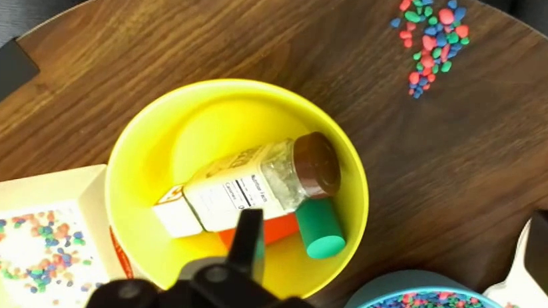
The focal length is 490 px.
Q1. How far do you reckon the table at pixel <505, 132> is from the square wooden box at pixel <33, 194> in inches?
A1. 14.0

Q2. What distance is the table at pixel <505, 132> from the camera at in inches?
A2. 14.5

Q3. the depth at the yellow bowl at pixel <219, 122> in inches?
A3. 14.7

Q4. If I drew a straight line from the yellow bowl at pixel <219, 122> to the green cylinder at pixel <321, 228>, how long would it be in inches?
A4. 4.4

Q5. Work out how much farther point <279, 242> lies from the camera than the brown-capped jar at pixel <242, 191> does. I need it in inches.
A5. 2.3

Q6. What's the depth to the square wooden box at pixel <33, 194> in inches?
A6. 14.3

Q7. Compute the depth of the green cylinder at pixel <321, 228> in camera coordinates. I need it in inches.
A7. 13.4

